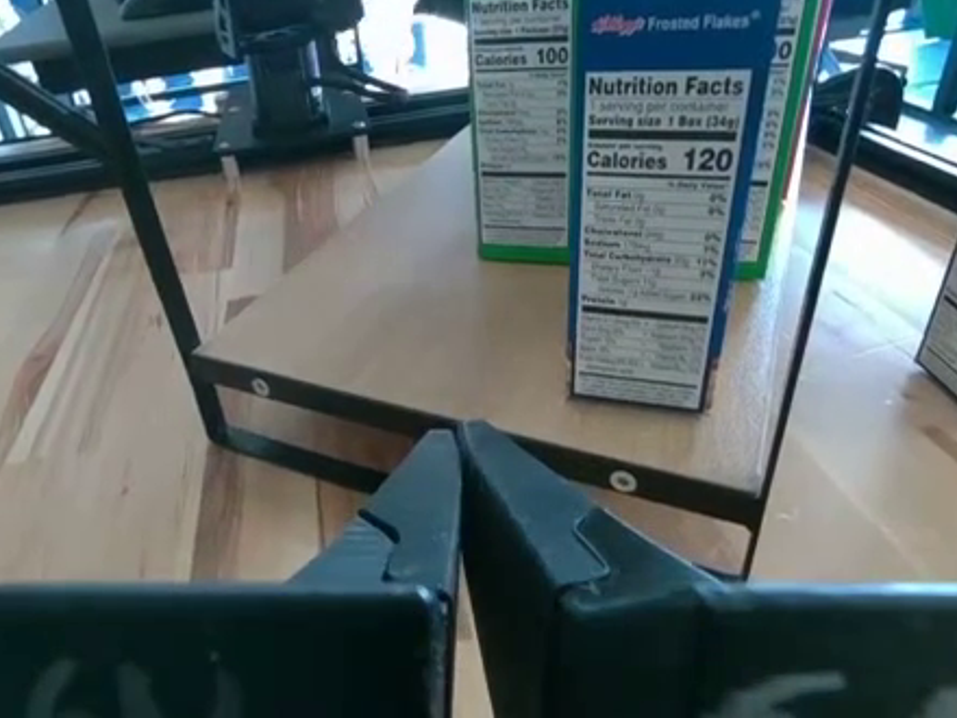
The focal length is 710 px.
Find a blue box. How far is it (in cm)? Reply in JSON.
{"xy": [664, 175], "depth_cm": 17.4}
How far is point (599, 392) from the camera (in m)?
0.217
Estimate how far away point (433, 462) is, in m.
0.087
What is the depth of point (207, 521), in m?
0.258
